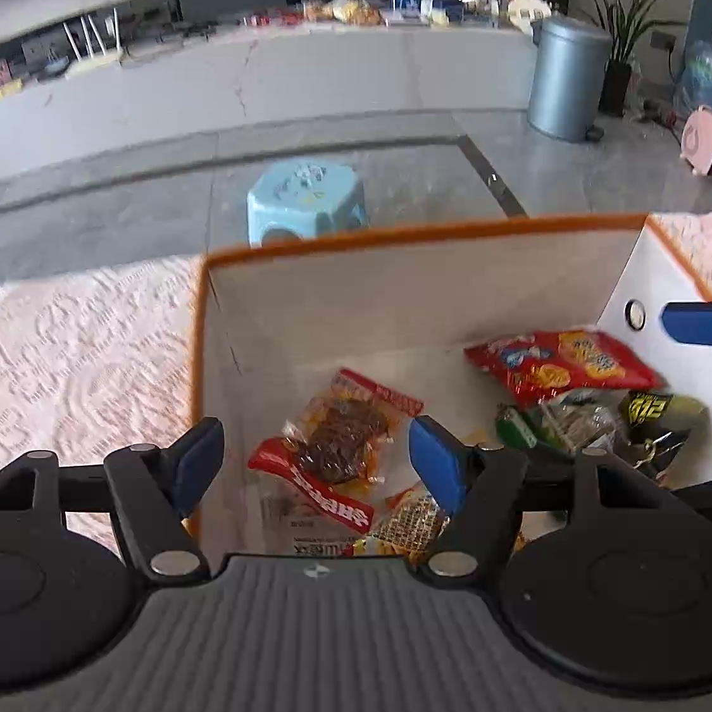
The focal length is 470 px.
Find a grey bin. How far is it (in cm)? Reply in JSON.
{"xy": [564, 78], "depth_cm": 121.5}
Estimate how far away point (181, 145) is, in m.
1.436
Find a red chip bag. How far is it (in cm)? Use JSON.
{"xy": [561, 363], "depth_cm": 27.2}
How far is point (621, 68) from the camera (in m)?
1.382
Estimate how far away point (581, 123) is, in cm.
130.9
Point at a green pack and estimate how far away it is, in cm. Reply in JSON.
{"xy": [523, 430], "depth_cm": 26.1}
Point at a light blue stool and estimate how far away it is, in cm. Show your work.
Position in the image: (307, 199)
Edge pixels: (246, 206), (363, 190)
Size in the image = √((363 − 246)² + (206 − 190)²) = 118 px
Physical size ≈ 24.4 cm
Depth = focal length × physical size / size in the image = 470 × 24.4 / 118 = 97.2 cm
